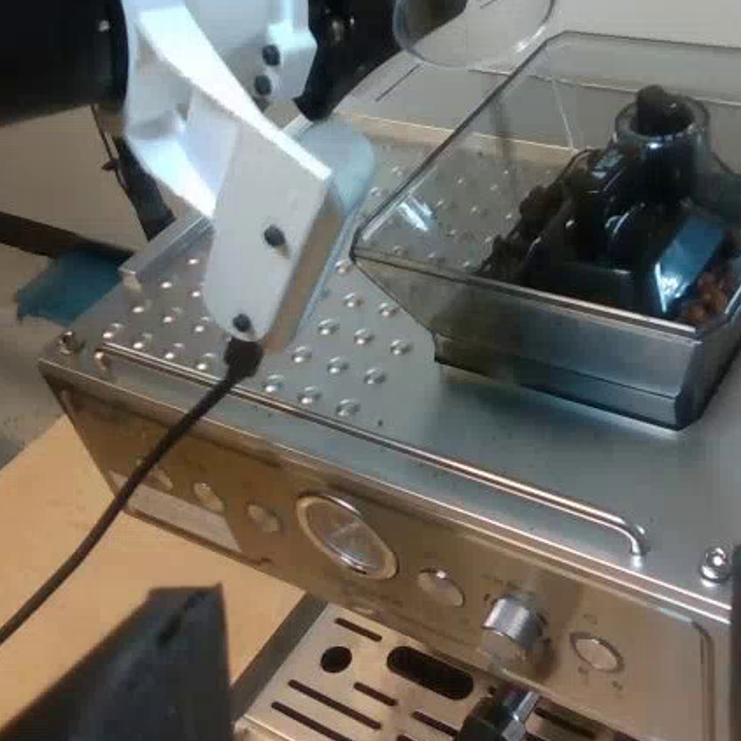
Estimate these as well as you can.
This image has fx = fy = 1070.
the knob seen at [512, 628] est. width: 1.9 centimeters
the bean hopper seen at [605, 349] depth (from camera): 34.0 centimeters
